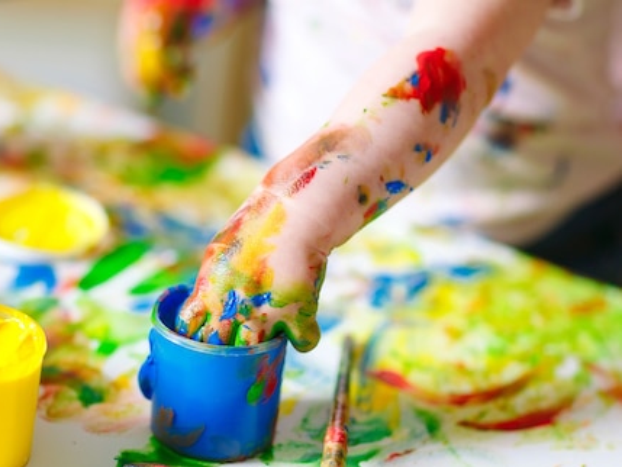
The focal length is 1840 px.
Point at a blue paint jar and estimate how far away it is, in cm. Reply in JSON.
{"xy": [209, 389], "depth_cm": 73.7}
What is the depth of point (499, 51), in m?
0.799
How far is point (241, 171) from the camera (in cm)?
98.3
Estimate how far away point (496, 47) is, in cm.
79.7
